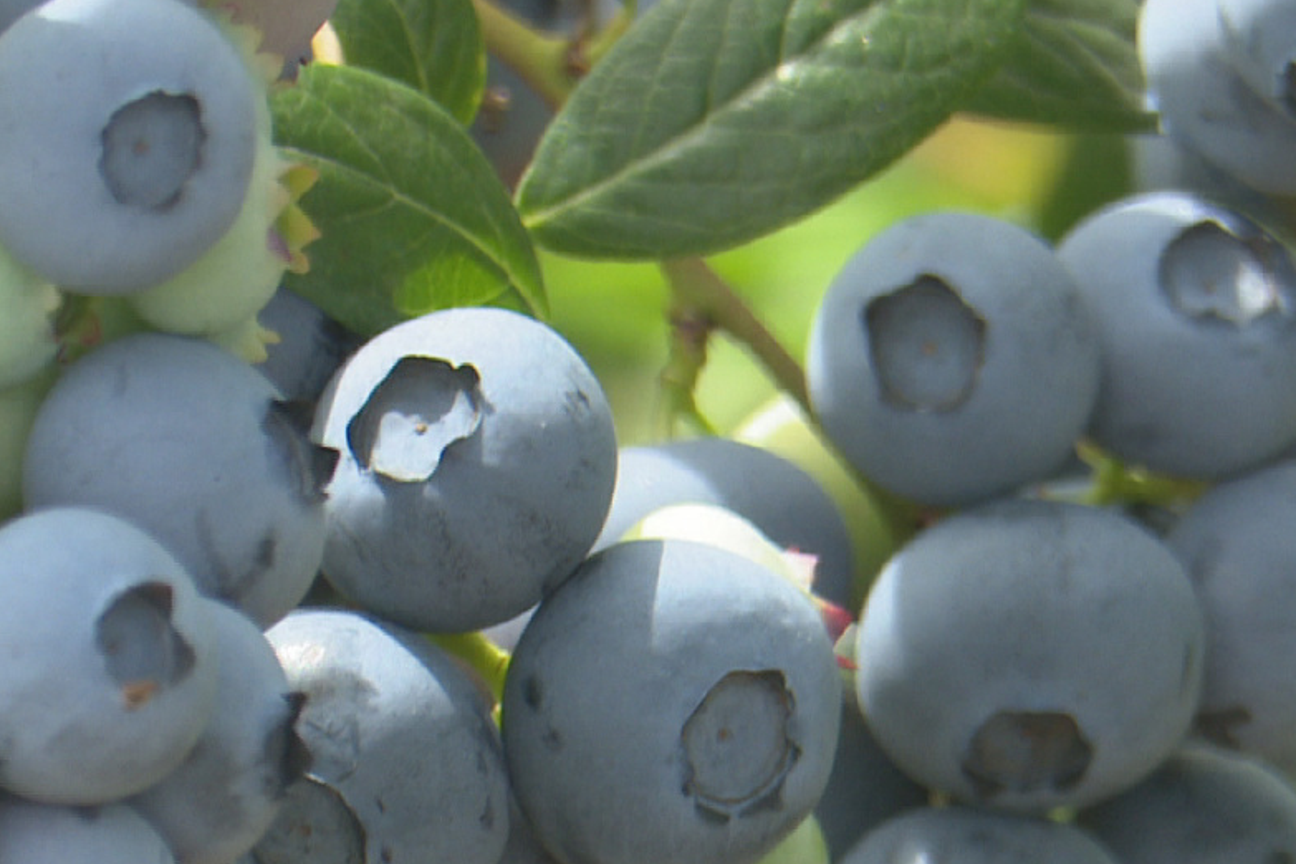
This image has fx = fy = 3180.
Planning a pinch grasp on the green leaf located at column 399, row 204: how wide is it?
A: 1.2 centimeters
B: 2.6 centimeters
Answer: A: 1.2 centimeters
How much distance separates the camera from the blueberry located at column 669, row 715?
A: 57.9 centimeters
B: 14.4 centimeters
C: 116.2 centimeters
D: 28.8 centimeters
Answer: B: 14.4 centimeters
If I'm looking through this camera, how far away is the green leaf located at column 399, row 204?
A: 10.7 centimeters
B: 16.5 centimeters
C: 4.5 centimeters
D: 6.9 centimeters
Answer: B: 16.5 centimeters
